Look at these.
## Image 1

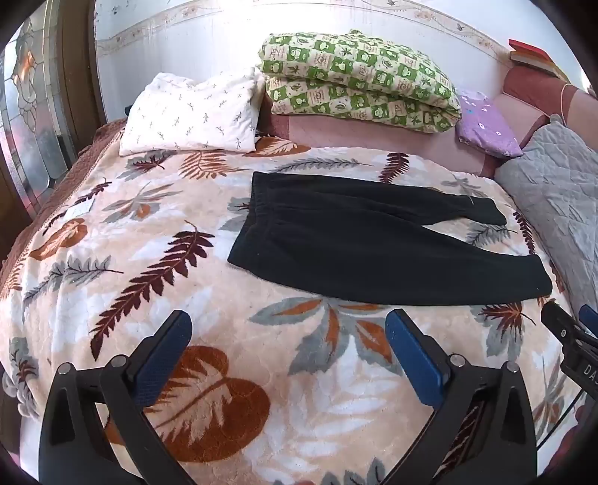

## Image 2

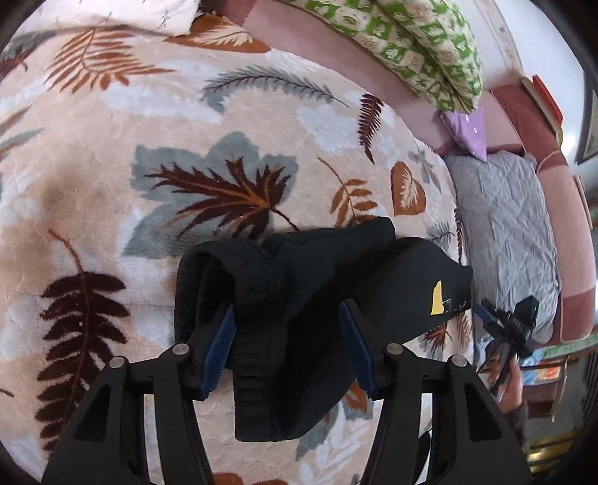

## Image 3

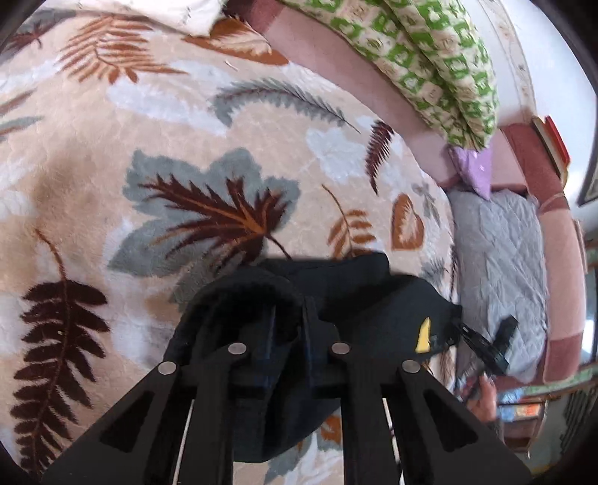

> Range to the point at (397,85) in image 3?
The point at (397,85) in image 3 is at a depth of 11.2 inches.
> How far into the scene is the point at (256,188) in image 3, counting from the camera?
Looking through the camera, the point at (256,188) in image 3 is about 7.4 inches away.
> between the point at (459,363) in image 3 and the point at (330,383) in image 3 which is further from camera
Between the point at (459,363) in image 3 and the point at (330,383) in image 3, the greater distance from the camera belongs to the point at (459,363) in image 3.
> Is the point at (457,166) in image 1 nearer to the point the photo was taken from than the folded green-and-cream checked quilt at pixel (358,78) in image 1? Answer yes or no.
no
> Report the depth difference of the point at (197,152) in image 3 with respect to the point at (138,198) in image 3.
How much farther the point at (197,152) in image 3 is than the point at (138,198) in image 3 from the camera: 1.3 inches.
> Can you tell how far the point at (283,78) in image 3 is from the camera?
The estimated depth of the point at (283,78) in image 3 from the camera is 10.1 inches.
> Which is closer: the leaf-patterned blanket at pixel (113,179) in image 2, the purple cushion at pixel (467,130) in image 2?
Checking the leaf-patterned blanket at pixel (113,179) in image 2 against the purple cushion at pixel (467,130) in image 2, the one with less depth is the leaf-patterned blanket.
